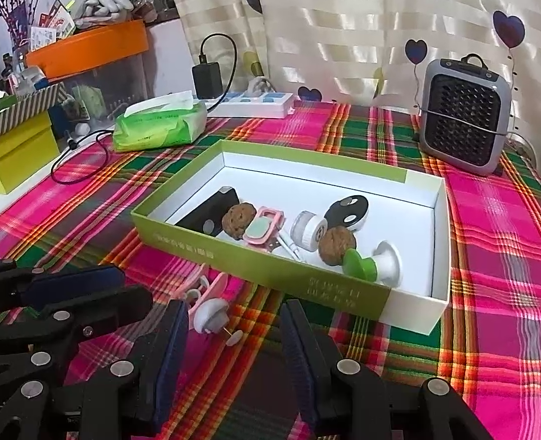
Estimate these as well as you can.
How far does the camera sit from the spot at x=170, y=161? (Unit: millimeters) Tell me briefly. The spot at x=170, y=161 has a depth from the camera of 387 mm.
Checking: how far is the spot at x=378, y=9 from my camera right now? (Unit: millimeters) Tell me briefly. Looking through the camera, the spot at x=378, y=9 is about 410 mm away.
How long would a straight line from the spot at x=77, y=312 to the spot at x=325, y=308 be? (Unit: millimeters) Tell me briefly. The spot at x=77, y=312 and the spot at x=325, y=308 sit about 151 mm from each other.
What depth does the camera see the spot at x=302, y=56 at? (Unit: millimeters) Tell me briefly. The z-distance from the camera to the spot at x=302, y=56 is 502 mm.
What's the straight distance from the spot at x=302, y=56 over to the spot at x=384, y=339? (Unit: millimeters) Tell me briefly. The distance from the spot at x=302, y=56 to the spot at x=384, y=339 is 493 mm.
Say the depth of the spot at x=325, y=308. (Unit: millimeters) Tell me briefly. Seen from the camera, the spot at x=325, y=308 lies at a depth of 198 mm.
